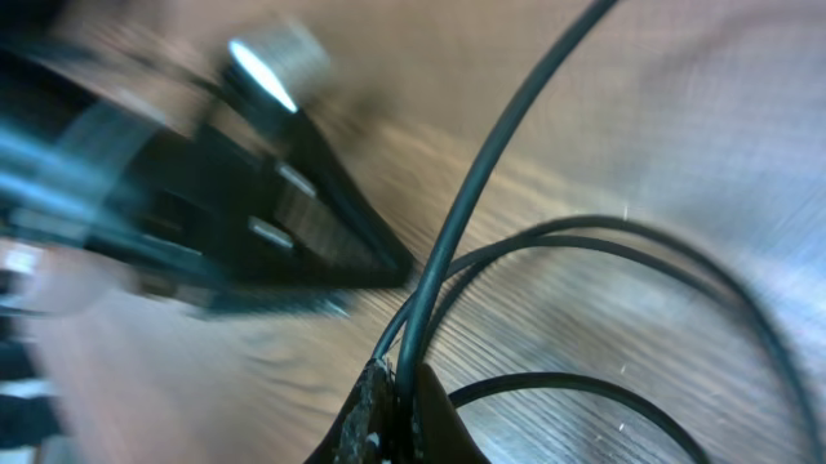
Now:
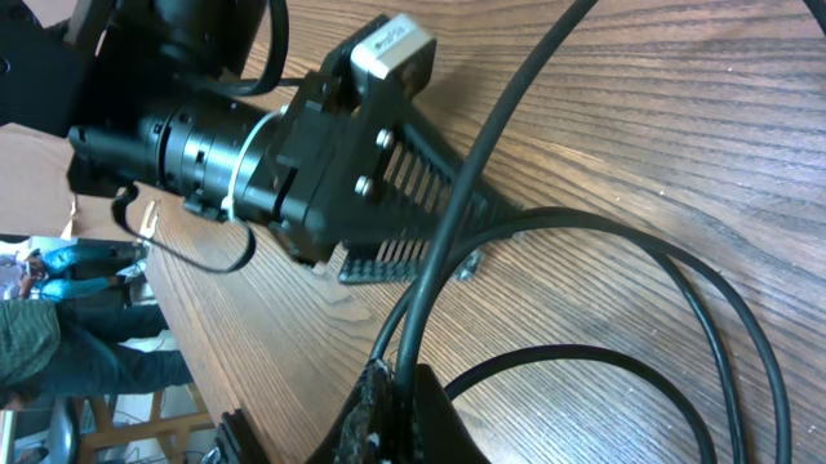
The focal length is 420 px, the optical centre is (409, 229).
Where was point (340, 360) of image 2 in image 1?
[255, 407]
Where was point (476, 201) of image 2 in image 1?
moved
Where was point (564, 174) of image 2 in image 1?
[517, 191]
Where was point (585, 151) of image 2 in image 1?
[539, 165]
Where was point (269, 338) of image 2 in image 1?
[170, 382]
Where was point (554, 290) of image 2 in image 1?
[508, 322]
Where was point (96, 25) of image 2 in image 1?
out of view
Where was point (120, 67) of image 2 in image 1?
out of view
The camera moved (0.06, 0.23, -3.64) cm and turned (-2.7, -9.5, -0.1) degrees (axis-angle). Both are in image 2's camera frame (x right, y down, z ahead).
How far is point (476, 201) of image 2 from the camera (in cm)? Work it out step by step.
In image 1: it moved, so can't triangulate
Depth ≈ 17.0 cm
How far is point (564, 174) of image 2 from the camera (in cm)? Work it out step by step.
In image 1: (517, 191)
Lens distortion: small
With the camera's turn undone = (517, 191) rotated by (2.7, 9.5, 0.1) degrees = (596, 168)
Shift in x = 596 - 564 = 32 px
Pixels from centre = 596 - 409 = 187 px
Depth = (focal length * move right - pixels from centre * move ahead) / shift = (420 * 0.06 - 187 * (-3.64)) / 32 = (25.2 - (-680.68)) / 32 = 705.88 / 32 = 22.1 cm
